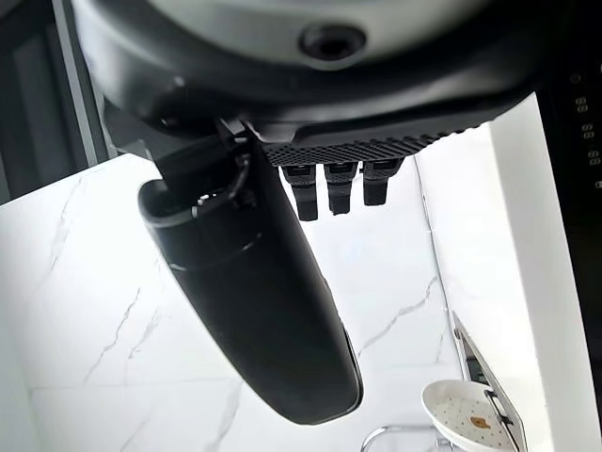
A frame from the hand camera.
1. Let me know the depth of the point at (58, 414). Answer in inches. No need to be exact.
43 inches from the camera.
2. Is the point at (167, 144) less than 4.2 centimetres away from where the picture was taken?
no
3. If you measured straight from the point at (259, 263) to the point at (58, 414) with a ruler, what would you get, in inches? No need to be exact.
Best guess: 62 inches.
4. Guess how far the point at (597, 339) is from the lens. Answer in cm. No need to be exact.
Estimated at 22 centimetres.
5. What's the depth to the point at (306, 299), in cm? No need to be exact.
7 centimetres from the camera.
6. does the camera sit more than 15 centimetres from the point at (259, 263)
no
